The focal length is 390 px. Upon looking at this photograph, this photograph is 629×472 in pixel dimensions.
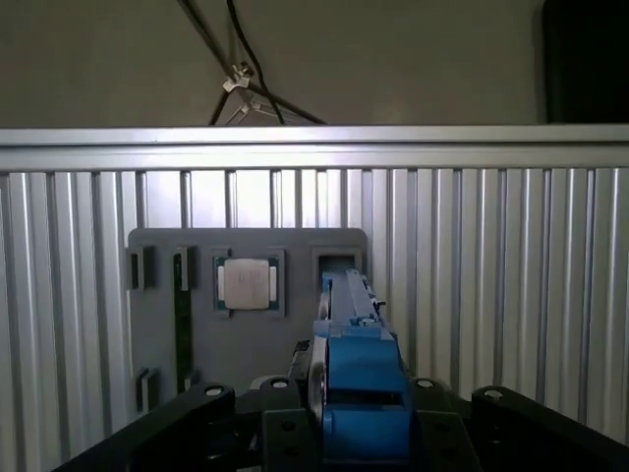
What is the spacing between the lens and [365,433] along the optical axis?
9.2 cm

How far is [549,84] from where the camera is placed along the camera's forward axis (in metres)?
1.117

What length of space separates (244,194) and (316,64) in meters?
0.889

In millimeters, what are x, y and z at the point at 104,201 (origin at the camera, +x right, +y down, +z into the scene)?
(-187, -33, 337)

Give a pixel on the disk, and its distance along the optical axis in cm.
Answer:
(360,393), 10.0 cm

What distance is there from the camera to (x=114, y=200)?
33.7 cm

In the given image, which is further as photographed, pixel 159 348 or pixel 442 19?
pixel 442 19

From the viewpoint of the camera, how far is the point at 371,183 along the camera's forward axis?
0.340 meters

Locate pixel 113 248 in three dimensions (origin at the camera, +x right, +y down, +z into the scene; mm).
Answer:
(-180, 9, 339)

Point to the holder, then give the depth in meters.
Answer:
(256, 343), 0.338 meters

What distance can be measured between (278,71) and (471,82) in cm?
55.9

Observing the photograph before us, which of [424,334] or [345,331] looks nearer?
[345,331]

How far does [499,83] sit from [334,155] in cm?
100.9

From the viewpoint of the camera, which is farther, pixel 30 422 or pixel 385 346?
pixel 30 422

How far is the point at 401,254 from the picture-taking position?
0.342 metres

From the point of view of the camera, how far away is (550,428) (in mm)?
85

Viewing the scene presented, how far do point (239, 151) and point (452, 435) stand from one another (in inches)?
11.72

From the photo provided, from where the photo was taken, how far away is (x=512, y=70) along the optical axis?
111.4 centimetres

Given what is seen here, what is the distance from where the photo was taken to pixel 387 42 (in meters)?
1.101
